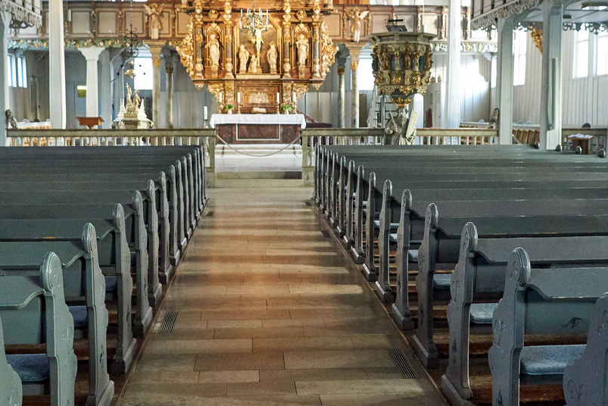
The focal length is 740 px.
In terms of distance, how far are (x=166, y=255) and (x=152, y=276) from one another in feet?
2.60

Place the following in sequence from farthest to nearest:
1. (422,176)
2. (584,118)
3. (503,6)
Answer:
1. (584,118)
2. (503,6)
3. (422,176)

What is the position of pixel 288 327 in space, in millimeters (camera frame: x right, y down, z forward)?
(-90, 758, 4610)

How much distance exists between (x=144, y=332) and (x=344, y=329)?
3.95ft

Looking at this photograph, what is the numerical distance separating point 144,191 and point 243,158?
1098 cm

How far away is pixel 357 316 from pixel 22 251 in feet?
7.83

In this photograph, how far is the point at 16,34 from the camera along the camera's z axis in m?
20.4

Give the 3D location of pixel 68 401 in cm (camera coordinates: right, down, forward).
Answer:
(-85, 71, 276)

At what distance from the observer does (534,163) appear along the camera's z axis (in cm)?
748

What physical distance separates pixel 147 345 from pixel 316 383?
114 centimetres

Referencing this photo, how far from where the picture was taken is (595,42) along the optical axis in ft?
61.1

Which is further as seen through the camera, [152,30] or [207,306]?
[152,30]

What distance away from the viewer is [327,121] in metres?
27.0

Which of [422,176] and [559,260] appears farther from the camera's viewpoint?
[422,176]

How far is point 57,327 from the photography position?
255cm

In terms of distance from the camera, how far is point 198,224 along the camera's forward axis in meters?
8.68

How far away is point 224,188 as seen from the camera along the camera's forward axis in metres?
12.4

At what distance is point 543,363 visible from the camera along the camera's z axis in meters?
2.68

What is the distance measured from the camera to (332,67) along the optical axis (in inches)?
991

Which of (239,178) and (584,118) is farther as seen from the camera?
(584,118)

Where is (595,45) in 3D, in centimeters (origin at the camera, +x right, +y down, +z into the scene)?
(755, -409, 1864)

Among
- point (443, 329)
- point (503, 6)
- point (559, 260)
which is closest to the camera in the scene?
point (559, 260)

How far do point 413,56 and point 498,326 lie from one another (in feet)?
31.4
